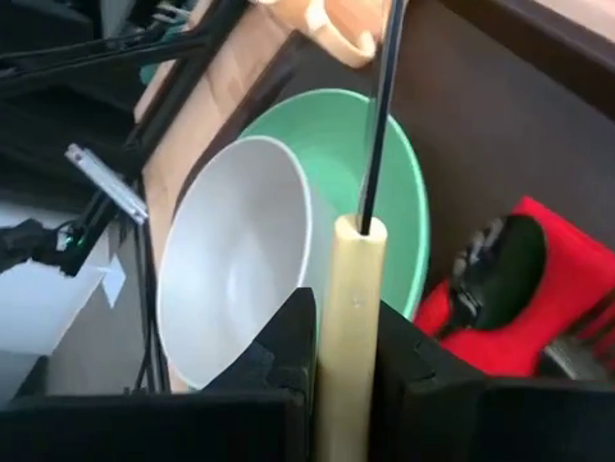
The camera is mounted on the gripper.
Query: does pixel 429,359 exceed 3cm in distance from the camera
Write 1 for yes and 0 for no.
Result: 1
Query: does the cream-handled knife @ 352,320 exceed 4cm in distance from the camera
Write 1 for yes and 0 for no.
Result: 1
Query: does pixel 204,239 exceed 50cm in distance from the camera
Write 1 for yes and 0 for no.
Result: 0
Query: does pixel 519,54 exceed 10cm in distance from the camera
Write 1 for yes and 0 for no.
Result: 1
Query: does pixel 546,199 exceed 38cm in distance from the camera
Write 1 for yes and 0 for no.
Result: 0
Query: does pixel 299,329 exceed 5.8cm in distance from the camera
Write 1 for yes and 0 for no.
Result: 1
